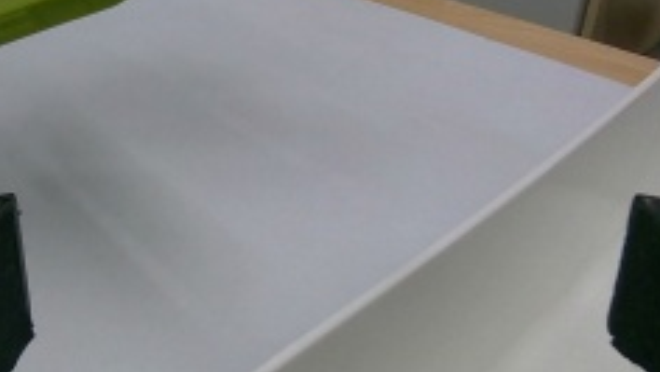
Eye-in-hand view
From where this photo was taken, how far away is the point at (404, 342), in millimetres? I'd say 170 millimetres.
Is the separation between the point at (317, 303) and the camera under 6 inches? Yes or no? No
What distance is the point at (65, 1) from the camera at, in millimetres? About 231 millimetres from the camera.
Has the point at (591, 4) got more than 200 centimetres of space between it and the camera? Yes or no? No
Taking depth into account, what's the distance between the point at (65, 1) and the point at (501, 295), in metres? Just about 0.20 metres.
